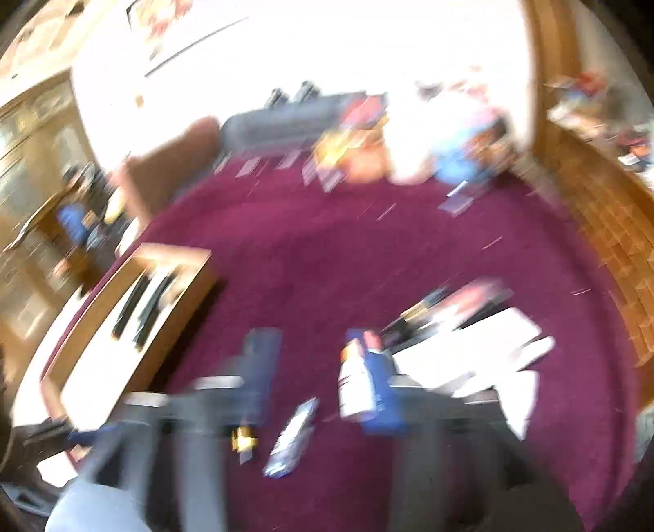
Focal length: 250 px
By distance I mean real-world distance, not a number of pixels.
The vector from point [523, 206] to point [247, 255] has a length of 42 cm.
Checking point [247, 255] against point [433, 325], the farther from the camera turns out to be point [247, 255].
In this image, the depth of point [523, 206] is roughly 27 cm.
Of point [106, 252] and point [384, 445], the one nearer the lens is point [384, 445].
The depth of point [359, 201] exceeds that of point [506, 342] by 24 cm.
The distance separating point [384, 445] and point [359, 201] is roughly 32 cm.
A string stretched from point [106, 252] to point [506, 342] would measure 205 cm.
